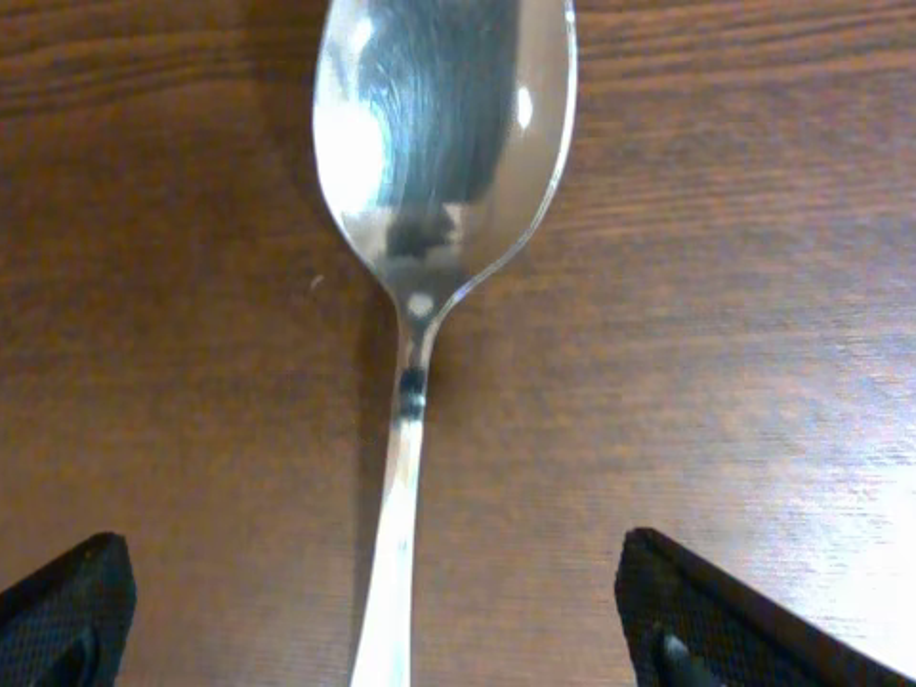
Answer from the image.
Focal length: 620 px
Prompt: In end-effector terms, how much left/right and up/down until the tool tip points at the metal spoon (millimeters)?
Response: right by 12 millimeters, up by 68 millimeters

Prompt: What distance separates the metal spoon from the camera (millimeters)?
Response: approximately 101 millimeters

